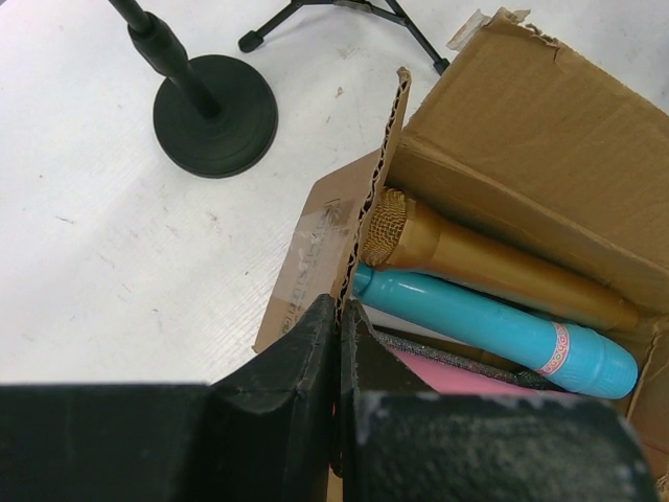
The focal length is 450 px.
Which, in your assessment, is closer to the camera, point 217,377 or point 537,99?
point 537,99

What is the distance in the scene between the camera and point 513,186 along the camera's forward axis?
208 millimetres

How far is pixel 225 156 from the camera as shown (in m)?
0.40

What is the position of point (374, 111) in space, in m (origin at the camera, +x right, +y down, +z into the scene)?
(0.037, -0.127, 0.412)

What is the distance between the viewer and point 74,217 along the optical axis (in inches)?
16.32

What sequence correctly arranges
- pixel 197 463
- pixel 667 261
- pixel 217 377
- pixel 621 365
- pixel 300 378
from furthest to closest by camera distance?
pixel 217 377
pixel 621 365
pixel 667 261
pixel 300 378
pixel 197 463

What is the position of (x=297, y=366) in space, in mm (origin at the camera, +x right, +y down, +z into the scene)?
(-7, 22, 87)

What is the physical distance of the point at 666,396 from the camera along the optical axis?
27.8 centimetres

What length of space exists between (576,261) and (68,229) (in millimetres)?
413

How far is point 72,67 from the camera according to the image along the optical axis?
1.392 feet

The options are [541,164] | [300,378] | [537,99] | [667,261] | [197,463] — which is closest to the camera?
[197,463]

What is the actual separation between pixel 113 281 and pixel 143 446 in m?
0.42

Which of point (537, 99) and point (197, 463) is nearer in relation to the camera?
point (197, 463)

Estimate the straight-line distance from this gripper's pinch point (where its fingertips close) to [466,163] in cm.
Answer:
9.7

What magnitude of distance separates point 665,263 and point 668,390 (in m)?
0.10

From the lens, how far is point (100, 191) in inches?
16.35

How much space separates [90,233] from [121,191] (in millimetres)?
46

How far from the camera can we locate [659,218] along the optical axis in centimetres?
21.1

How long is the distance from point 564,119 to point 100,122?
1.295 ft

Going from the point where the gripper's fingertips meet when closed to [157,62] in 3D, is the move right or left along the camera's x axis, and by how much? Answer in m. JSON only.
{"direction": "left", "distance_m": 0.112}

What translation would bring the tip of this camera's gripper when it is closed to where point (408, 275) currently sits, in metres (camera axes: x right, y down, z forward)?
(0.042, -0.004, 0.119)

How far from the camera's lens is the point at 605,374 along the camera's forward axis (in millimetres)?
289

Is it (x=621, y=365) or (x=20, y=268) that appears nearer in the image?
(x=621, y=365)

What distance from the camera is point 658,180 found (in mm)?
193

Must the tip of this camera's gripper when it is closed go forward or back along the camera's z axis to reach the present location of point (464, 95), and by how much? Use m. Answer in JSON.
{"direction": "forward", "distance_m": 0.025}

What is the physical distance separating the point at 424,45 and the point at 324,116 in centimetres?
10.7

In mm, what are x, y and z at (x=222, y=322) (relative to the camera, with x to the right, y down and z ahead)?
(-99, 63, 403)
